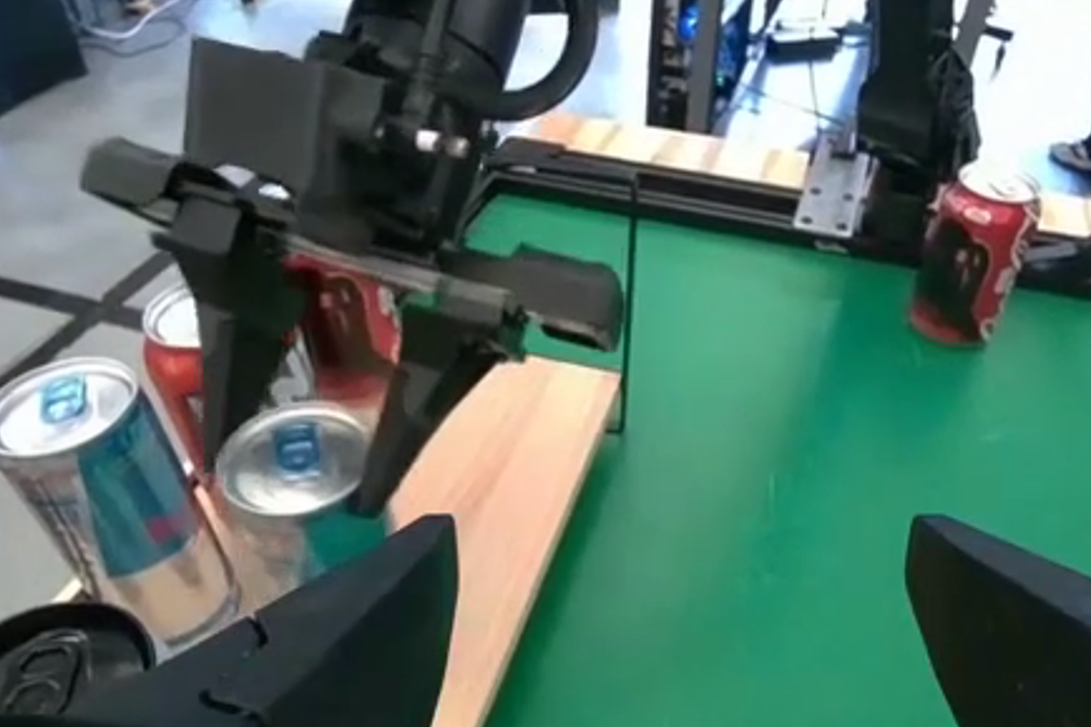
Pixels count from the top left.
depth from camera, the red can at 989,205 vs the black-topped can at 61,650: farther
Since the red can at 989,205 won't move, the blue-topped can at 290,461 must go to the right in the image to meet it.
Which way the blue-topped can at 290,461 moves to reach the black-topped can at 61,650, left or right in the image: left.
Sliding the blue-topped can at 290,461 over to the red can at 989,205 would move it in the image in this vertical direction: up.
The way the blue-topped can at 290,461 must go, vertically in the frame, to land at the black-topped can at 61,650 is down.
